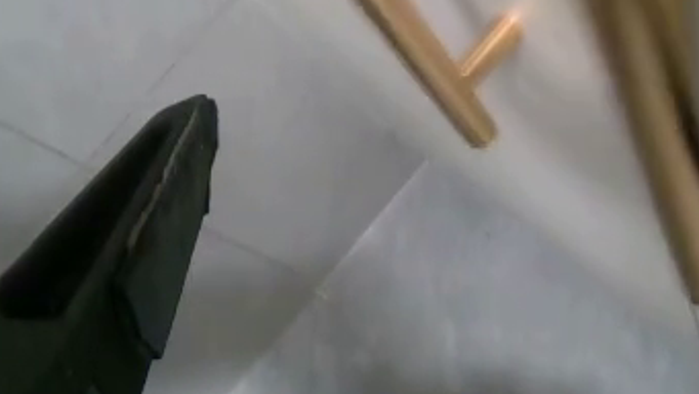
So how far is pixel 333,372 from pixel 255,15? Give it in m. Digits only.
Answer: 0.450
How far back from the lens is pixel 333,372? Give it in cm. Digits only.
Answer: 84.9
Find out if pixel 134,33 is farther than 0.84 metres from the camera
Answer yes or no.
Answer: no
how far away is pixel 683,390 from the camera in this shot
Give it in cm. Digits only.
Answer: 62.5
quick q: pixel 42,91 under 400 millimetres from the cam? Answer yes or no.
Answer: no
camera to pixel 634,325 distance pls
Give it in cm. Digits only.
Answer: 66.5
